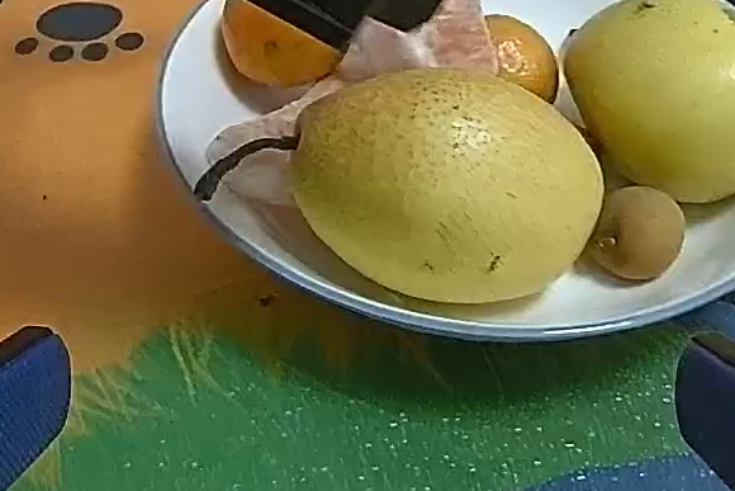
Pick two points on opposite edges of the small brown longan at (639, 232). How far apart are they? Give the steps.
Physical size ~ 2.6 cm
Endpoints: (623, 277), (655, 189)
Apparent size = sqrt((655 - 623)**2 + (277 - 189)**2) = 94 px
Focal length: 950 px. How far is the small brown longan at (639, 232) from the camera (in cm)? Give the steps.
Depth = focal length * physical size / apparent size = 950 * 2.6 / 94 = 26.3 cm
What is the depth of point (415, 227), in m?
0.22
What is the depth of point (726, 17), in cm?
26.3
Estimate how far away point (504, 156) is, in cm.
22.2
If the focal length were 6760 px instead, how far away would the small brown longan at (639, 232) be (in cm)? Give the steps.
Depth = focal length * physical size / apparent size = 6760 * 2.6 / 94 = 187.0 cm
